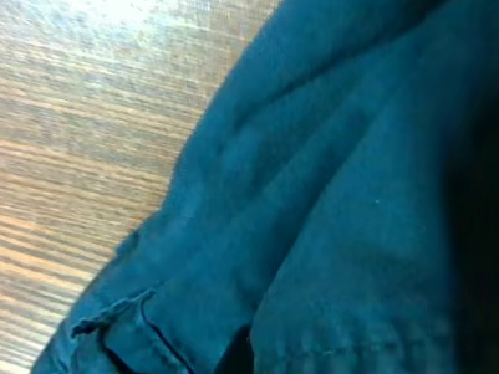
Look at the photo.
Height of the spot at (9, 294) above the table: 0.0 centimeters
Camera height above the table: 11.9 centimeters
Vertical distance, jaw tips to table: 5.1 centimeters
